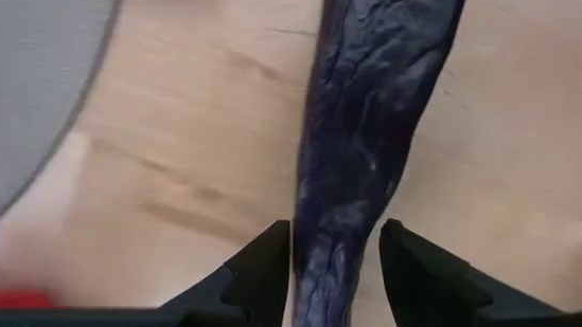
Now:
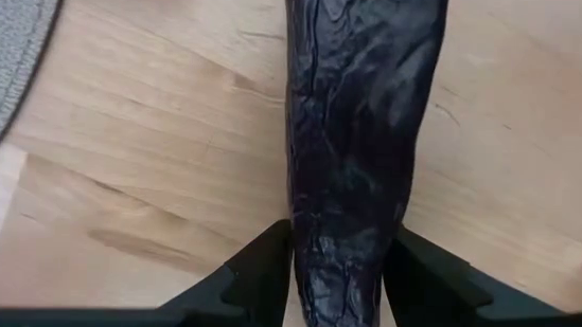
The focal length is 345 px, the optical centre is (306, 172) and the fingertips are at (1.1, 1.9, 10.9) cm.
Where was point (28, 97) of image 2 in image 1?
[91, 90]
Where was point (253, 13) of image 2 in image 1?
[279, 11]
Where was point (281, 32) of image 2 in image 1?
[306, 28]
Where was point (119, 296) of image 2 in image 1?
[165, 264]
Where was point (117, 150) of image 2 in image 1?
[164, 134]
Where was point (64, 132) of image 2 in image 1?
[121, 119]
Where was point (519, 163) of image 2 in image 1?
[520, 144]
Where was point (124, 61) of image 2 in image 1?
[168, 57]
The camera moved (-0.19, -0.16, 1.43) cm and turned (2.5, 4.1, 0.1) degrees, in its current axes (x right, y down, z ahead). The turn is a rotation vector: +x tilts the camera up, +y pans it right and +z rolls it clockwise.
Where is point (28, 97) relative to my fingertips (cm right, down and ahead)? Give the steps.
Same point in image 1: (91, 90)
Lens distortion: small
Corrected for the turn = (91, 90) rotated by (-2.5, -4.1, -0.1) degrees = (57, 103)
Shift in x = 57 - 28 = 29 px
Pixels from centre = 57 - 306 = -249 px
Depth = (focal length * move right - pixels from centre * move ahead) / shift = (345 * (-0.19) - (-249) * 1.43) / 29 = (-65.55 - (-356.07)) / 29 = 290.52 / 29 = 10.0 cm
Right of the camera = (x - centre x) * depth / focal length = (28 - 306) * 10.0 / 345 = -8.1 cm
Down from the camera = (y - centre y) * depth / focal length = (97 - 172) * 10.0 / 345 = -2.2 cm
From the fingertips = (right, down, depth) - fingertips = (-8.1, -2.2, 10.0) - (1.1, 1.9, 10.9) = (-9.2, -4.1, -0.9) cm
Would closing now pinch that exact spot? no
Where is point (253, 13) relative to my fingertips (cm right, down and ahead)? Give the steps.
Same point in image 1: (279, 11)
Lens distortion: small
Corrected for the turn = (279, 11) rotated by (-2.5, -4.1, -0.1) degrees = (254, 28)
Shift in y = 28 - 13 = 15 px
Pixels from centre = 28 - 172 = -144 px
Depth = (focal length * move down - pixels from centre * move ahead) / shift = (345 * (-0.16) - (-144) * 1.43) / 15 = (-55.2 - (-205.92)) / 15 = 150.72 / 15 = 10.0 cm
Right of the camera = (x - centre x) * depth / focal length = (253 - 306) * 10.0 / 345 = -1.5 cm
Down from the camera = (y - centre y) * depth / focal length = (13 - 172) * 10.0 / 345 = -4.6 cm
From the fingertips = (right, down, depth) - fingertips = (-1.5, -4.6, 10.0) - (1.1, 1.9, 10.9) = (-2.6, -6.5, -0.9) cm
Would closing now pinch that exact spot? no
